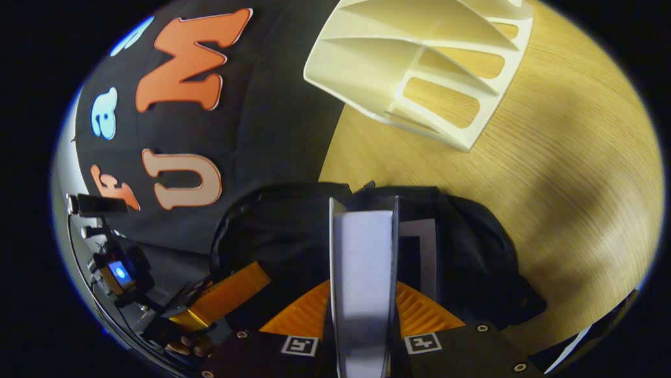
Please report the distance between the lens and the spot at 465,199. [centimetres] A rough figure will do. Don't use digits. Eighteen centimetres
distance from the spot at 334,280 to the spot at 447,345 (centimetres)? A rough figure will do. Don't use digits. Seven centimetres
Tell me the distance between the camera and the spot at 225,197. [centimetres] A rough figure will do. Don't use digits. Seventy-eight centimetres
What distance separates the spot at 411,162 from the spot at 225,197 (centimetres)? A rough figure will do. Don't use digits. Seventy-five centimetres
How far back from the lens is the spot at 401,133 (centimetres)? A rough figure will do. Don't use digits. Thirty-two centimetres
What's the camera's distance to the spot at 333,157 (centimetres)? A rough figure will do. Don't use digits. Sixty-seven centimetres
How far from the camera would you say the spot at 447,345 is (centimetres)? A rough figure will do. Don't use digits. Five centimetres
